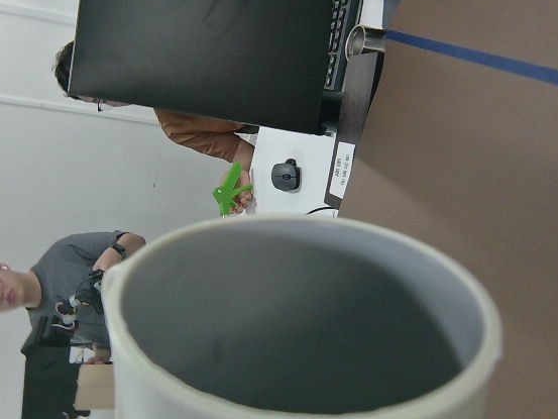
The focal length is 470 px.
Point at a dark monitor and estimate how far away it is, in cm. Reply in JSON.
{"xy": [205, 25], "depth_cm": 56.7}
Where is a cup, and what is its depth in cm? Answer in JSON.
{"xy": [279, 316], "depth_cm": 14.5}
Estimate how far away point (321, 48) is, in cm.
62.3
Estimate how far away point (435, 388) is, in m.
0.131
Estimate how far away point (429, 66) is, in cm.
46.9
